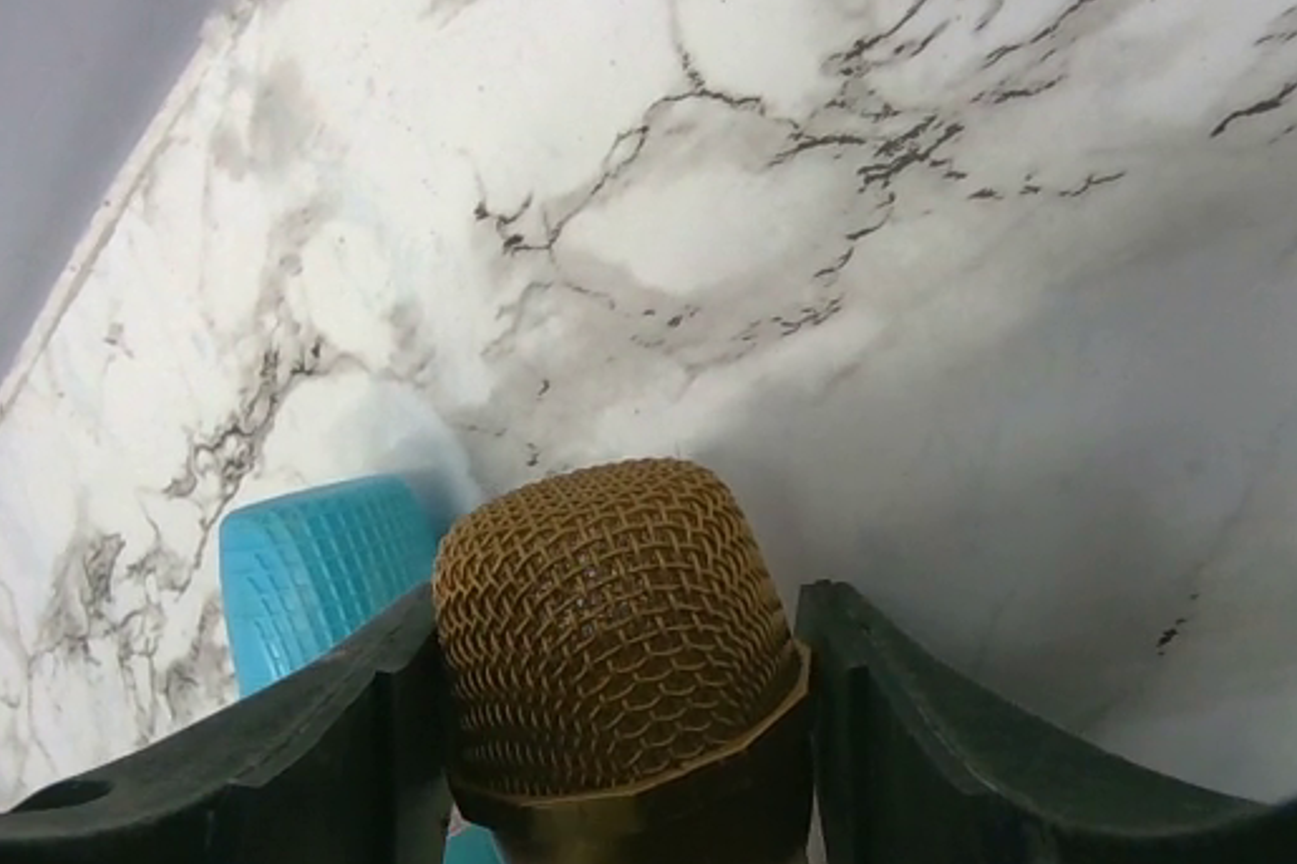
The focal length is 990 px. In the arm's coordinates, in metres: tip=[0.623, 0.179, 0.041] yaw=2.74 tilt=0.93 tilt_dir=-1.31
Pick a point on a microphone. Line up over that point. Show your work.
Microphone: pixel (630, 751)
Going straight down, the gripper lands at: (725, 577)
Gap right in the image ≈ 0.025 m (as if seen from straight overhead; perspective puts the point's pixel left of the landing spot)
Gap up in the image ≈ -0.005 m
Image right, in the arm's axes = (cos(yaw), sin(yaw)) = (cos(2.74), sin(2.74)) = (-0.920, 0.391)
Image up, in the arm's axes = (-sin(yaw), cos(yaw)) = (-0.391, -0.920)
Move = gap right · image right + gap up · image up = 0.025 · (-0.920, 0.391) + (-0.005) · (-0.391, -0.920) = (-0.021, 0.014) m
New position = tip + move = (0.623, 0.179) + (-0.021, 0.014) = (0.602, 0.193) m
Length of the move = √((-0.021)² + 0.014²) = 0.025 m
Already lined up (within 0.02 m)? 0.025 ≥ 0.02, so no
